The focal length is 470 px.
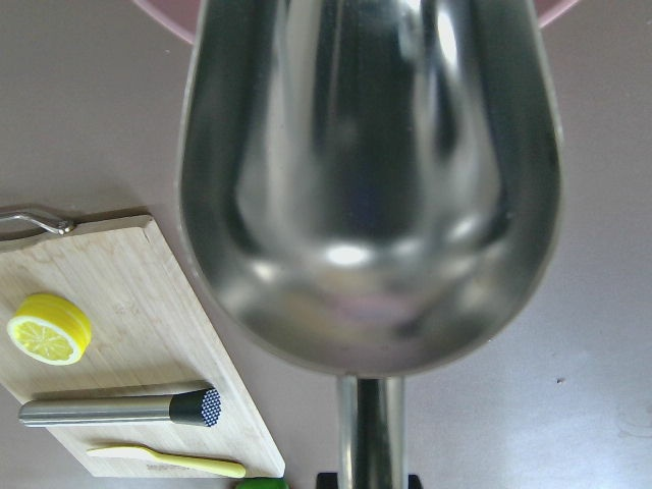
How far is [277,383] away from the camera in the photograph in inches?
16.86

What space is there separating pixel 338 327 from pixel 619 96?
0.732ft

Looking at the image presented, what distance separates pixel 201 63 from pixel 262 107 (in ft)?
0.06

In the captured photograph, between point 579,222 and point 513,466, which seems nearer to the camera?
point 579,222

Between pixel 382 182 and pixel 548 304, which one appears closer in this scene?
pixel 382 182

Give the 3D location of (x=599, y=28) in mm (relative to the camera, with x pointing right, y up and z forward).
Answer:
(132, 104, 228)

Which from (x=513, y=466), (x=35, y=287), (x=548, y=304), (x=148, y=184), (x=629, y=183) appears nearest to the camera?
(x=629, y=183)

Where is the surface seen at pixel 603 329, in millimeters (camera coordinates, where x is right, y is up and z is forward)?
(202, -63, 344)

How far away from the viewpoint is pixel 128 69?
0.880ft

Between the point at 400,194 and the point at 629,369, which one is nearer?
the point at 400,194

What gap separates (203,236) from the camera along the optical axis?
0.370ft

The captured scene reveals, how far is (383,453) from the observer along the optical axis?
114 millimetres

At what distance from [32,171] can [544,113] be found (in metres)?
0.32

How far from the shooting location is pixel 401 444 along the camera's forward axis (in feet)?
0.39

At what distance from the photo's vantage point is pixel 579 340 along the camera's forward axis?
35.3cm

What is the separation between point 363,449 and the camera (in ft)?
0.38

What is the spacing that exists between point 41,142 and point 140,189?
0.07m

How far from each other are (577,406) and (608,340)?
0.08 m

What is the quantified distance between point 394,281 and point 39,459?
0.65m

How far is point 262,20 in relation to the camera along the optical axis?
0.11 metres

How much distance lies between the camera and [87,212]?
1.098ft

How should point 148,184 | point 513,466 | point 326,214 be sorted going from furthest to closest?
point 513,466, point 148,184, point 326,214

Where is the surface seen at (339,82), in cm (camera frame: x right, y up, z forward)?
(0.3, 3.7, 10.7)
